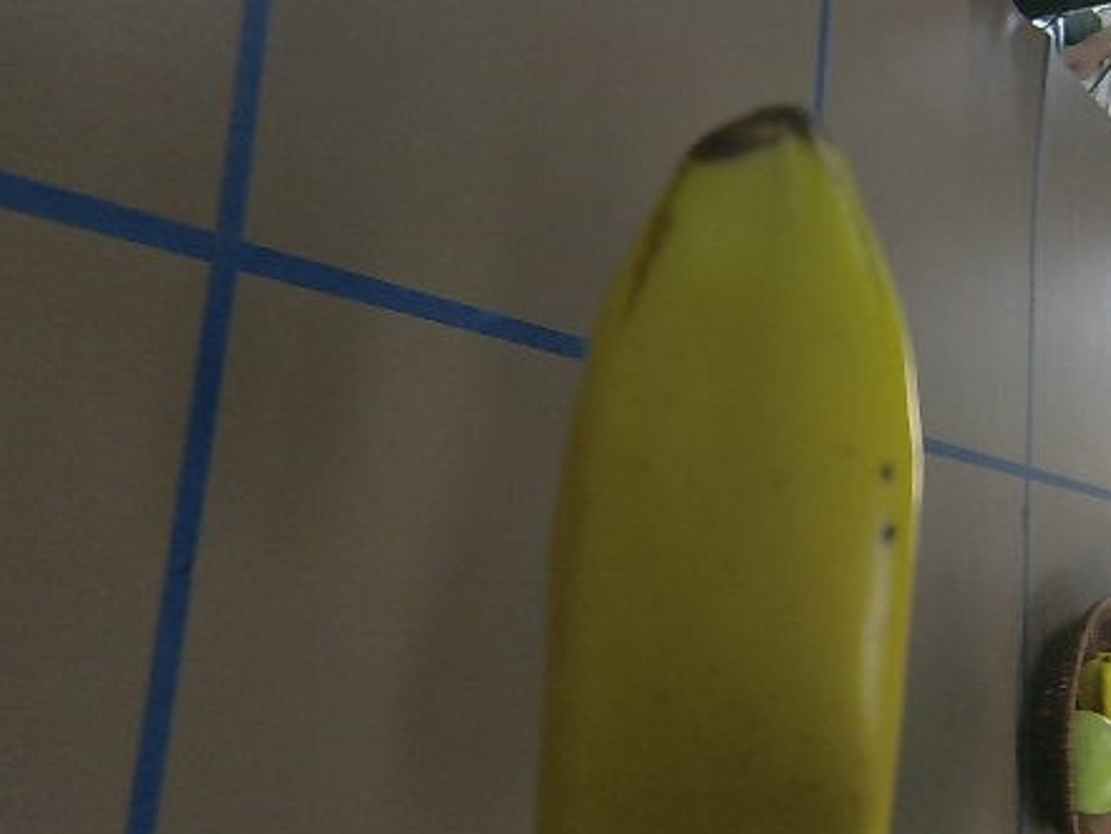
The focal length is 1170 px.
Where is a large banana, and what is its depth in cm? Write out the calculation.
Pixel: (734, 553)
Opposite edges: (562, 491), (916, 512)
Apparent size = √((916 − 562)² + (512 − 491)²) = 355 px
Actual size ≈ 3.3 cm
Distance from the camera = focal length × actual size ÷ apparent size = 1170 × 3.3 ÷ 355 = 10.9 cm
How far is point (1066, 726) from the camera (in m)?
0.933
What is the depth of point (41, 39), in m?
0.340
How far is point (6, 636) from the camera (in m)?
0.326
